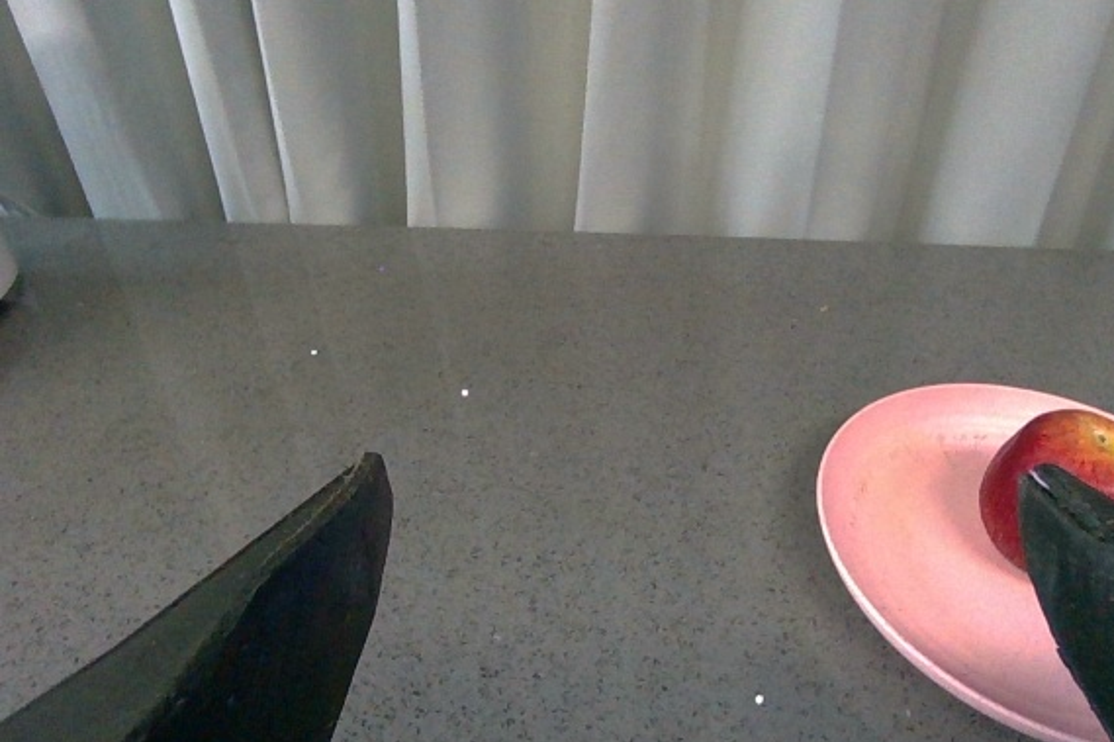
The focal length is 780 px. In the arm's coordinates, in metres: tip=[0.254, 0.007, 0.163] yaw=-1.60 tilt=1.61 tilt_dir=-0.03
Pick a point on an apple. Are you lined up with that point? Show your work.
Apple: pixel (1085, 443)
Where the gripper would land if lowered vertically: below the picture
Error right in the picture ~ 0.208 m
Error up in the picture ~ 0.210 m
Picture right, in the arm's axes = (cos(yaw), sin(yaw)) = (cos(-1.60), sin(-1.60)) = (-0.029, -1.000)
Picture up, in the arm's axes = (-sin(yaw), cos(yaw)) = (1.000, -0.029)
Move = error right * picture right + error up * picture up = 0.208 * (-0.029, -1.000) + 0.210 * (1.000, -0.029) = (0.204, -0.214) m
New position = tip + move = (0.254, 0.007) + (0.204, -0.214) = (0.458, -0.207) m
Length of the move = sqrt(0.204**2 + (-0.214)**2) = 0.296 m
Lined up (within 0.02 m)? 0.296 >= 0.02, so no
